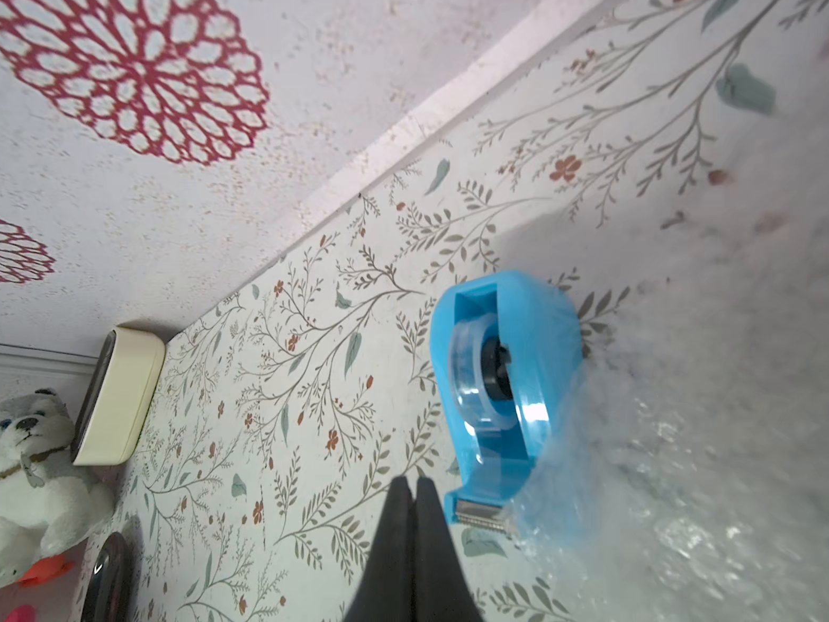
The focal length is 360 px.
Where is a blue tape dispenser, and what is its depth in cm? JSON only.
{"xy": [506, 345], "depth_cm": 13.7}
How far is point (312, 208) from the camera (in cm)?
38.4
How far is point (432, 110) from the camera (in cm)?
28.9
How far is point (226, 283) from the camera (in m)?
0.516
